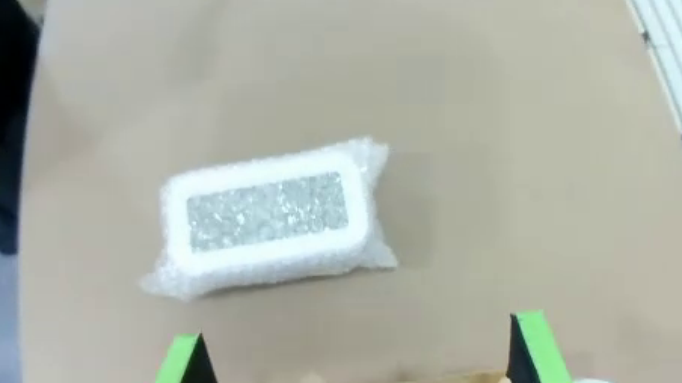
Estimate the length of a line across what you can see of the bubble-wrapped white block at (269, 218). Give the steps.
Real size ~ 14.7 cm
Endpoints: (165, 234), (374, 203)
Size in the image = sqrt((374 - 165)**2 + (234 - 203)**2) = 211 px
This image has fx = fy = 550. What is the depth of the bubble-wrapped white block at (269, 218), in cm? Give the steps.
Distance from the camera = focal length * real size / size in the image = 550 * 14.7 / 211 = 38.3 cm
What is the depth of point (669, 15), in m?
0.64
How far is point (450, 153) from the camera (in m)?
0.44
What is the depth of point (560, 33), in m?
0.47
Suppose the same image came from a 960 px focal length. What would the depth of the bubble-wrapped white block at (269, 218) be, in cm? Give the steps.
Distance from the camera = focal length * real size / size in the image = 960 * 14.7 / 211 = 66.9 cm
